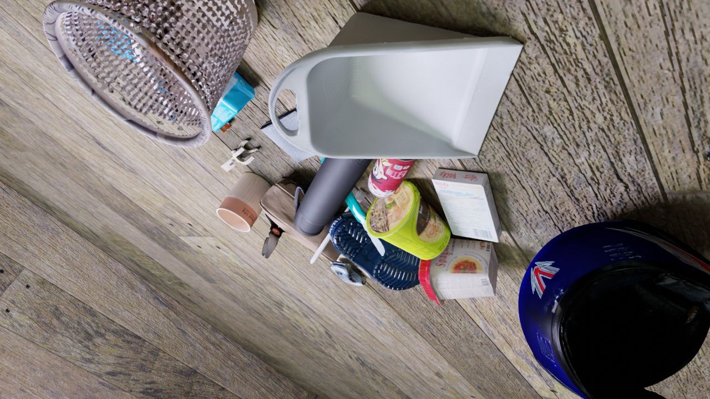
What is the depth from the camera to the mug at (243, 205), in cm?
112.5
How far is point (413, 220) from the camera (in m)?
0.836
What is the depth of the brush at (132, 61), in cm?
89.1
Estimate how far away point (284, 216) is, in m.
1.004
